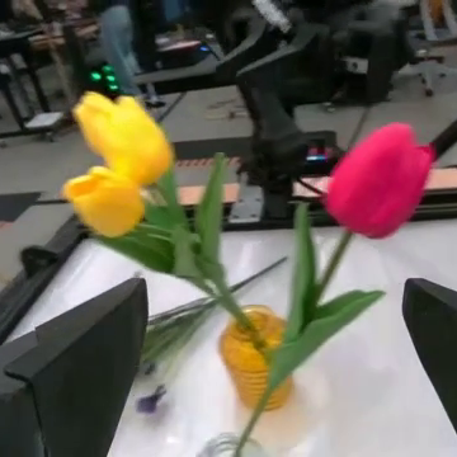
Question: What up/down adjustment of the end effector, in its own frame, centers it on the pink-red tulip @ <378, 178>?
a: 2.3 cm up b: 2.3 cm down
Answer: a

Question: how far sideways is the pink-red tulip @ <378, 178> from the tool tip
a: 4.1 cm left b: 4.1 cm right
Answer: b

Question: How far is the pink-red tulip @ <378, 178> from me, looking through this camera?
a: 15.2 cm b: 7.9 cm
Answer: a

